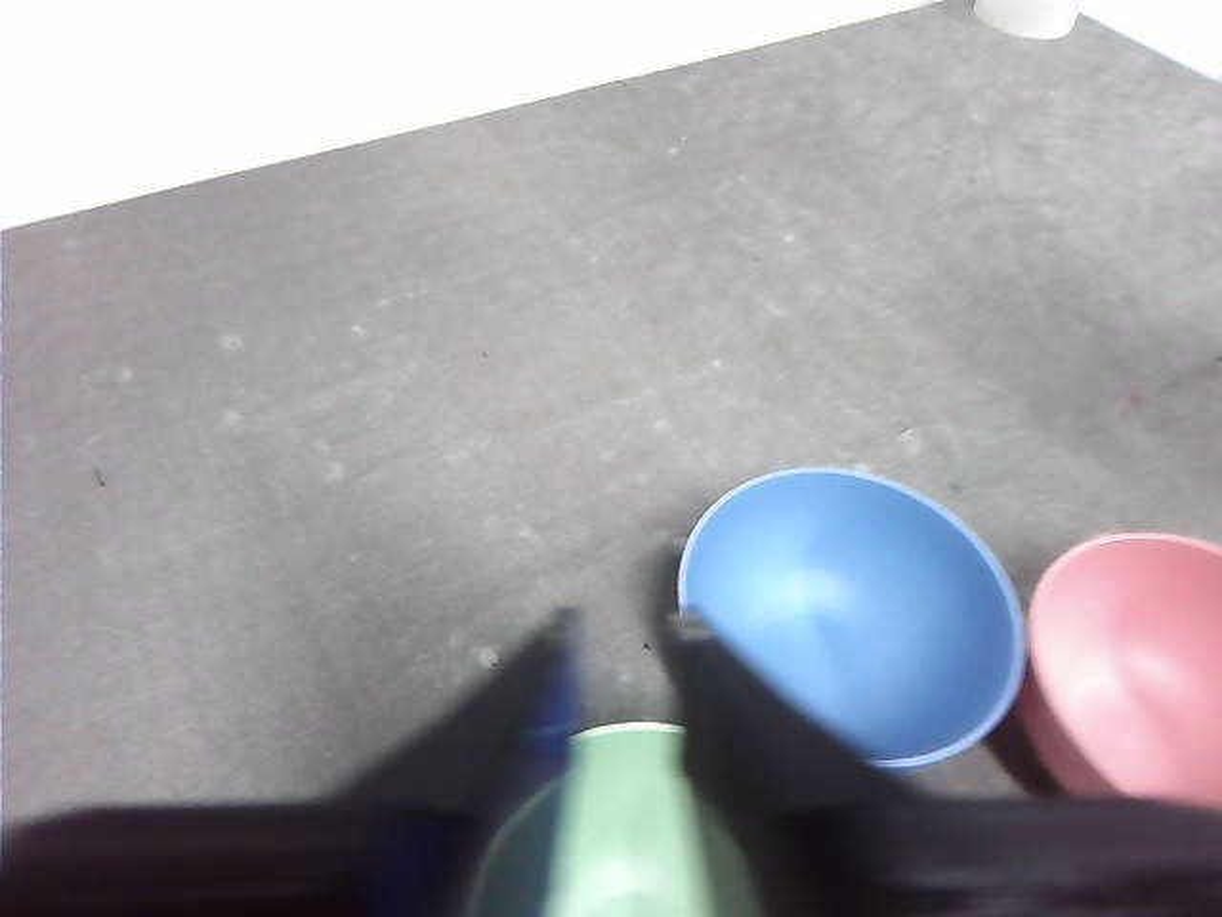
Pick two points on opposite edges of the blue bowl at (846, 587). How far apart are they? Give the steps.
Actual span ≈ 15.5 cm
Opposite edges: (734, 490), (999, 719)
Span in pixels = √((999 − 734)² + (719 − 490)²) = 350 px
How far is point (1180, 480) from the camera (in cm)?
53.5
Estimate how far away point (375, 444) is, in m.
0.54
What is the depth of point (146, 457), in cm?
52.1
